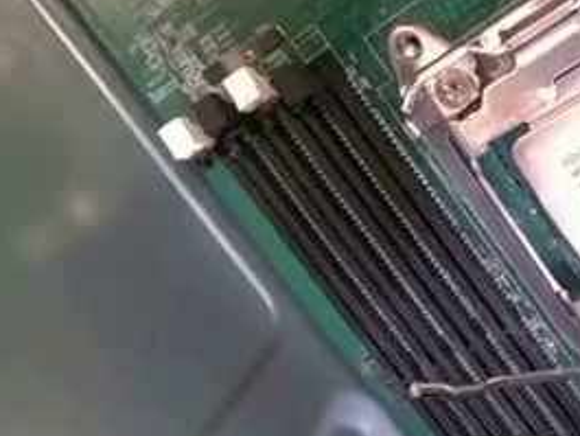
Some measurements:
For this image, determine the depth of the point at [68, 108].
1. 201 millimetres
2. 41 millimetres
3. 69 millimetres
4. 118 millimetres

1. 201 millimetres

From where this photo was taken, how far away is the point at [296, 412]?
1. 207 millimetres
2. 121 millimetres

1. 207 millimetres

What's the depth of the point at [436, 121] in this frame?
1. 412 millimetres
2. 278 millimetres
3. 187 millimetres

3. 187 millimetres

